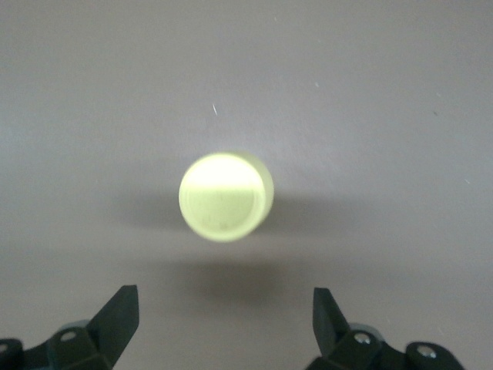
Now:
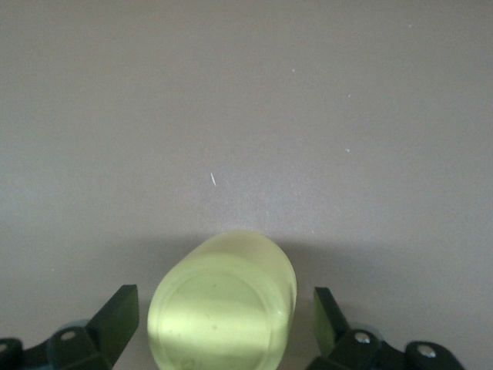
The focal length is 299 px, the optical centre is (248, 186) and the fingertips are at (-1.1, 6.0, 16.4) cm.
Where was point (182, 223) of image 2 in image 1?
[192, 146]
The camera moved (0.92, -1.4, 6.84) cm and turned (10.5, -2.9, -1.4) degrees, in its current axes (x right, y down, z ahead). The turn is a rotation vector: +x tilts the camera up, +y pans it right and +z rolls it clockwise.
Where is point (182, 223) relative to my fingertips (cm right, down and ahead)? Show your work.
Match in image 1: (192, 146)
Lens distortion: small
Corrected for the turn = (192, 146) rotated by (-10.5, 2.9, 1.4) degrees = (208, 200)
Disparity in x = 208 - 182 = 26 px
Pixels from centre = 208 - 248 = -40 px
Depth = (focal length · move right - pixels from centre · move ahead) / disparity = (299 · 0.92 - (-40) · 6.84) / 26 = (275.08 - (-273.6)) / 26 = 548.68 / 26 = 21.1 cm
Right of the camera = (x - centre x) · depth / focal length = (182 - 248) · 21.1 / 299 = -4.7 cm
Down from the camera = (y - centre y) · depth / focal length = (223 - 186) · 21.1 / 299 = 2.6 cm
Offset = (right, down, depth) - fingertips = (-4.7, 2.6, 21.1) - (-1.1, 6.0, 16.4) = (-3.6, -3.4, 4.7) cm
Between the fingers? no
